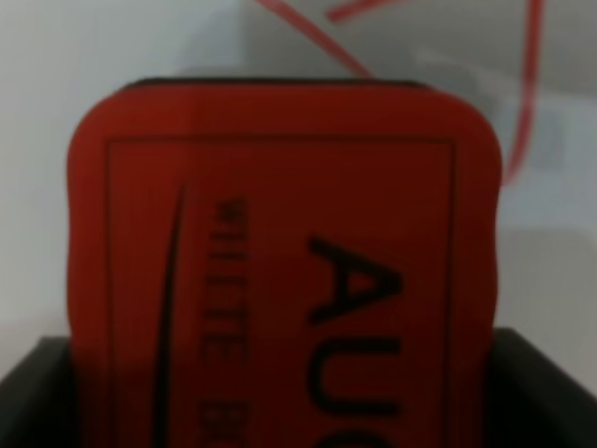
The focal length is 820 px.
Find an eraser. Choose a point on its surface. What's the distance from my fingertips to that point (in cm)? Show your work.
Where the fingertips would meet: at (272, 371), depth ≈ 12.0 cm
Eraser: at (280, 285), depth ≈ 11.8 cm
Ahead = object depth - fingertip depth = 11.8 - 12.0 = -0.2 cm
Right of the fingertips ≈ 0.1 cm
Down from the fingertips ≈ -1.3 cm
Distance = sqrt(ahead^2 + right^2 + down^2) = sqrt((-0.2)^2 + 0.1^2 + (-1.3)^2) = 1.3 cm
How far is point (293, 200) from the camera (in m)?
0.12
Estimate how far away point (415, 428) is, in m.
0.12
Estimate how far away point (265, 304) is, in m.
0.12
